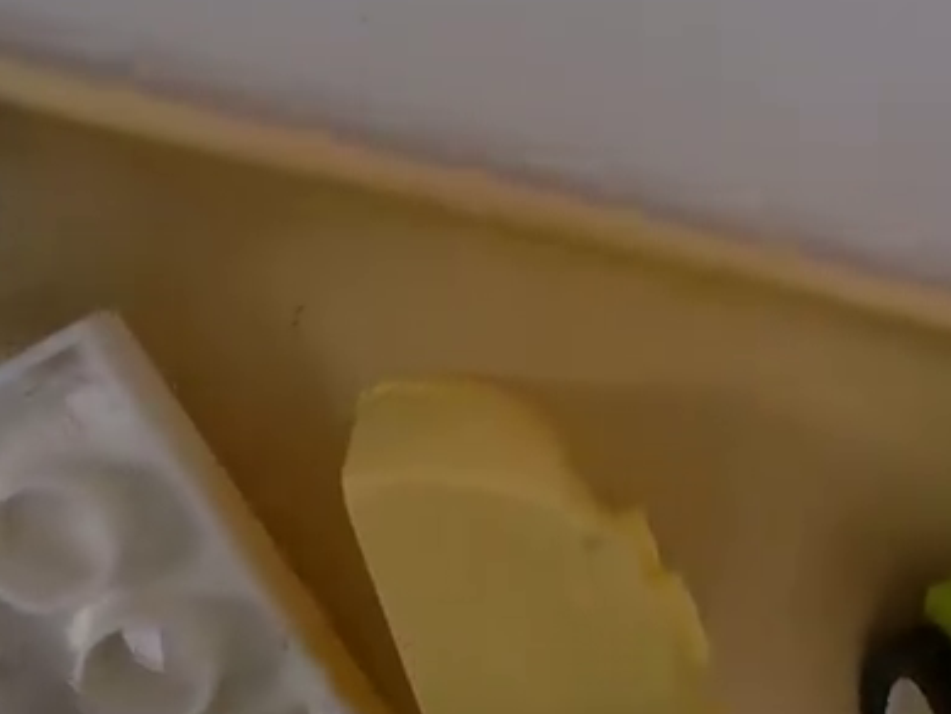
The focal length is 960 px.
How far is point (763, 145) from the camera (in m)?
0.100
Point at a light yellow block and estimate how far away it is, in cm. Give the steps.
Position in the image: (556, 658)
Endpoints: (413, 694), (687, 597)
Size in pixels = √((687 - 413)² + (694 - 597)²) = 291 px
Physical size ≈ 2.7 cm
Distance = focal length × physical size / size in pixels = 960 × 2.7 / 291 = 8.9 cm
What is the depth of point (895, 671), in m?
0.113
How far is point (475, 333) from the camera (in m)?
0.102
